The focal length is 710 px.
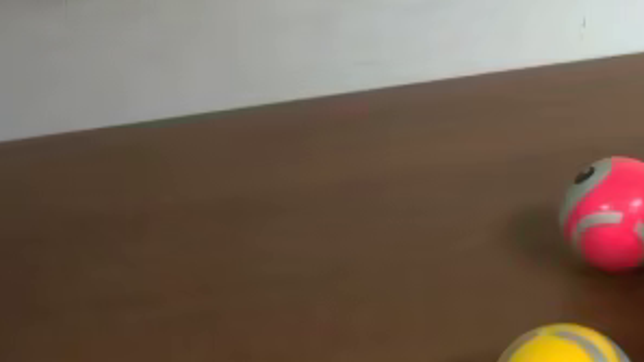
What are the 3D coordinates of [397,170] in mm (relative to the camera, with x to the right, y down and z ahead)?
(55, -8, 498)

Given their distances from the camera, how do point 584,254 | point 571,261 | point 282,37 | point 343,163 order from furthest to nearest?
point 282,37 > point 343,163 > point 571,261 > point 584,254

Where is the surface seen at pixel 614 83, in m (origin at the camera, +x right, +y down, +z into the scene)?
(0.237, -0.079, 0.540)

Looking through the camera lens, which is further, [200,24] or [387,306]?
[200,24]

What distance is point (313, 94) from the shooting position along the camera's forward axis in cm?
63.3

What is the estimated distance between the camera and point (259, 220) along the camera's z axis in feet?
1.581

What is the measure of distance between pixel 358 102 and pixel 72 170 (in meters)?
0.238

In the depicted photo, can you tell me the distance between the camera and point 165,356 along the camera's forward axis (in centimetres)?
38.6

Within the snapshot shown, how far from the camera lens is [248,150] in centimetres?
57.2

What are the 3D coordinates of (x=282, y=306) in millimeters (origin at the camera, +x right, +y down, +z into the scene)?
(-20, 69, 398)

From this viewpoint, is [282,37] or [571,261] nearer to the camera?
[571,261]

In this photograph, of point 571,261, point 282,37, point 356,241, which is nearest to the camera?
point 571,261

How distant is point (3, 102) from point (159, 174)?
0.193m

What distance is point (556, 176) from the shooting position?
0.446 meters

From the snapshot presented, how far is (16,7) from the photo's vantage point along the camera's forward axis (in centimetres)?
62.4

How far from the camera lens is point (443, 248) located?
0.410 metres

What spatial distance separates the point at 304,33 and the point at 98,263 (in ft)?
0.830

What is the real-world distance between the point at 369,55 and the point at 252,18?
0.335 feet

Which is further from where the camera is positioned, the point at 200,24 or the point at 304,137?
the point at 200,24

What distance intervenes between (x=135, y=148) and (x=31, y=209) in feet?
0.309

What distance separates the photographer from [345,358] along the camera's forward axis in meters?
0.353

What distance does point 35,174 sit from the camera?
2.025 ft

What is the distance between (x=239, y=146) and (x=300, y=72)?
0.092 meters
